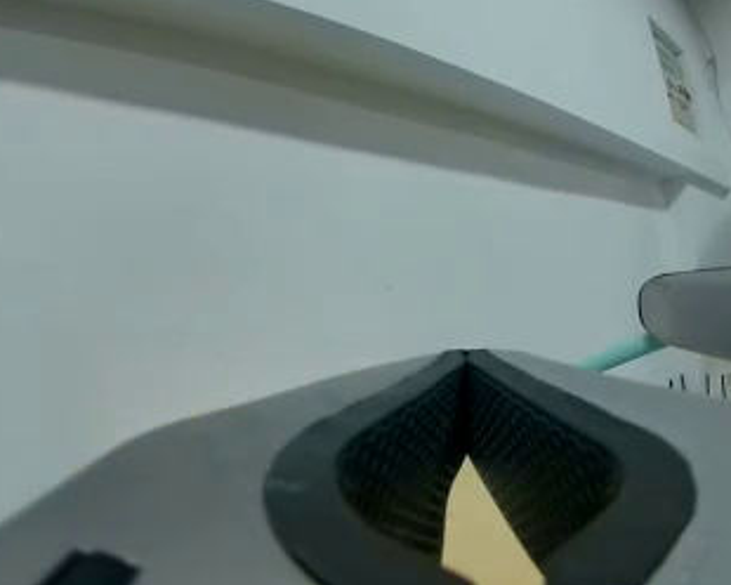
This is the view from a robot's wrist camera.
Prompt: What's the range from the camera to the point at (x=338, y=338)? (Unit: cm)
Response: around 67.9 centimetres

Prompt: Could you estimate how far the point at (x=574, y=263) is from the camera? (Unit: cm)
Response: around 92.3 centimetres

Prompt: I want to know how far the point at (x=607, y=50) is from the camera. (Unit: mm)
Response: around 768 millimetres

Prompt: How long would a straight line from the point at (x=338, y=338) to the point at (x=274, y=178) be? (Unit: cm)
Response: around 30.6 centimetres

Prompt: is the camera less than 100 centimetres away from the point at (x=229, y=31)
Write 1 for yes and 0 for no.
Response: 1

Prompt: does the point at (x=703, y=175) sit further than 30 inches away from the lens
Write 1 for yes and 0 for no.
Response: 1

